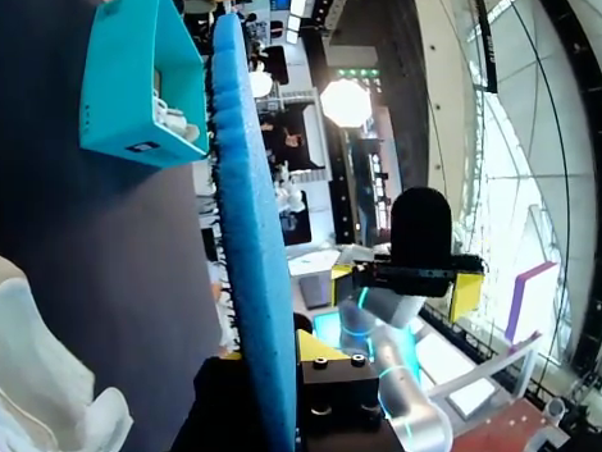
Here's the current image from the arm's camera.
Out of the spot at <377, 77> and the spot at <402, 213>, which one is the farther away?
the spot at <377, 77>
Out of the spot at <402, 131> and the spot at <493, 393>, which one is the farther away?
the spot at <402, 131>
Out of the spot at <456, 306> and the spot at <162, 26>, which one is the farther away?
the spot at <162, 26>
Tell me the distance from the camera to the spot at <173, 59>. Measure in millimetres.
about 569 mm
What's the distance between the spot at <162, 26> and the spot at <493, 393>? Measure in millimetres.
about 3681 mm
How far is the spot at <402, 131> to the spot at <173, 59>? Measure in millimetres.
about 6624 mm
What is the direct line distance between the spot at <456, 306> and the spot at <377, 77>? Measure in millimetres.
about 7463 mm
